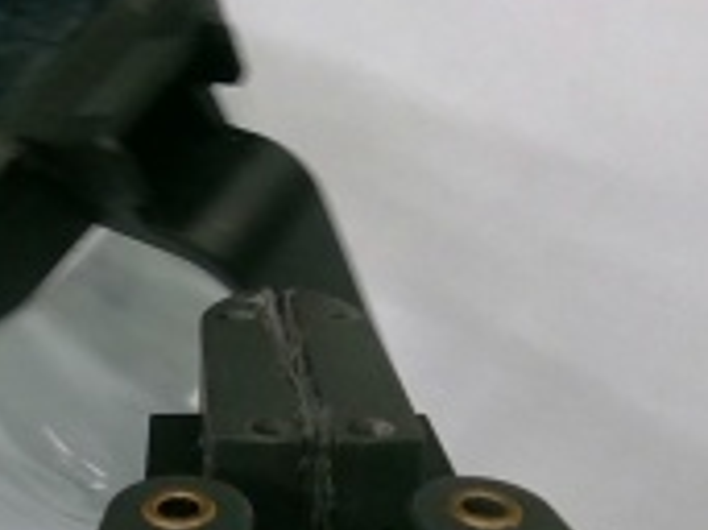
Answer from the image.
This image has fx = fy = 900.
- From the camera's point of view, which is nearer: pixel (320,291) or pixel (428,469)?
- pixel (428,469)
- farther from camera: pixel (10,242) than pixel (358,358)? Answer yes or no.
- yes
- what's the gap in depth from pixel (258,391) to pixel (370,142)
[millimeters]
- roughly 136mm
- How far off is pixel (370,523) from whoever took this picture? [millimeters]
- roughly 76mm
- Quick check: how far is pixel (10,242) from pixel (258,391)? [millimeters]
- roughly 47mm
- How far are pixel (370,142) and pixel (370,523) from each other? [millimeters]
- roughly 150mm
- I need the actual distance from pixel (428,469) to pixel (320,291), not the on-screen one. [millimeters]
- roughly 29mm
